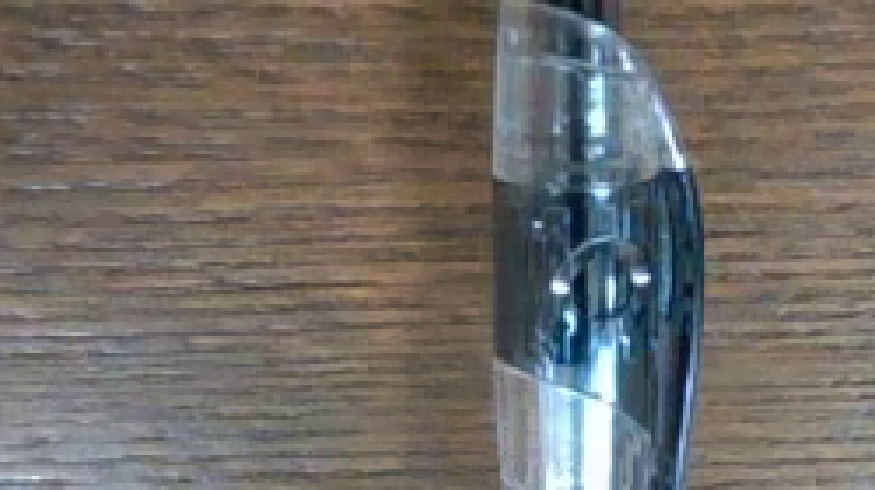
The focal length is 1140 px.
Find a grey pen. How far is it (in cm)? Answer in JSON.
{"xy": [596, 225], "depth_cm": 7.5}
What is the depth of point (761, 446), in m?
0.089
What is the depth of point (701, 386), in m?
0.087
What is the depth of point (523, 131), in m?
0.074
